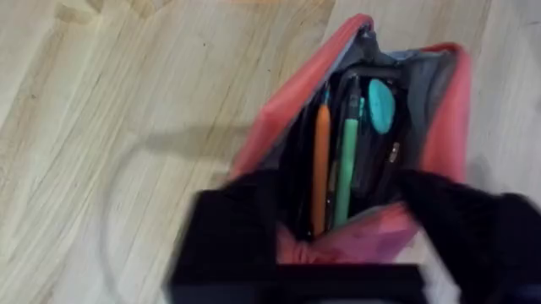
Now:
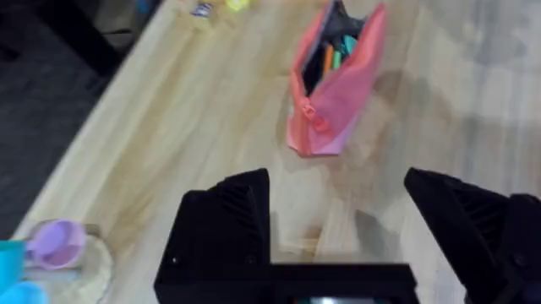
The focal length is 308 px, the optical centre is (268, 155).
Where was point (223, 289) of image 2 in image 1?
on the gripper
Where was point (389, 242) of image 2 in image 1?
out of view
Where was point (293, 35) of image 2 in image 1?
[266, 46]
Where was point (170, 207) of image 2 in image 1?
out of view
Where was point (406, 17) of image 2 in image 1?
[466, 29]
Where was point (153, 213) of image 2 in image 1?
out of view
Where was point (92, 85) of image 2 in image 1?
out of view
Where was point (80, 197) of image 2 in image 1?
out of view
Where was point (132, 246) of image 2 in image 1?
out of view
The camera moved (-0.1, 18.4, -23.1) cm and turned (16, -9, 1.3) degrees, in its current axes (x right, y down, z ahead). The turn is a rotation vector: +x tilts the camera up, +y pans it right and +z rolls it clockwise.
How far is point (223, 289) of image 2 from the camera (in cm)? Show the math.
Same point in image 1: it moves with the camera, so can't triangulate
Depth ≈ 10.3 cm
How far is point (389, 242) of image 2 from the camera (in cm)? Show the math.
Same point in image 1: out of view, so can't triangulate
Depth ≈ 37.6 cm
